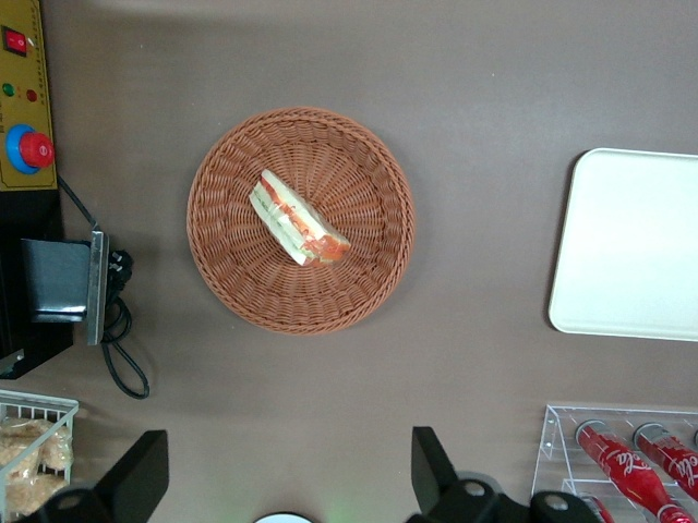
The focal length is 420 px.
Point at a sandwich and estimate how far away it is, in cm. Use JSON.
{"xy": [297, 221], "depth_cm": 49.4}
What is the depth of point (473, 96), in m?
0.56
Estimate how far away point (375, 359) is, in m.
0.64
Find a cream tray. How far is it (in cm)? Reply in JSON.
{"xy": [627, 241], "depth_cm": 60.0}
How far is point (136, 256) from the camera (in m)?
0.61
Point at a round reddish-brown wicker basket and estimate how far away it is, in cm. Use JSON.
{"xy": [224, 263], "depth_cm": 58.1}
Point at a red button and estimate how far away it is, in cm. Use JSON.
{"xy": [37, 151], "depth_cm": 50.7}
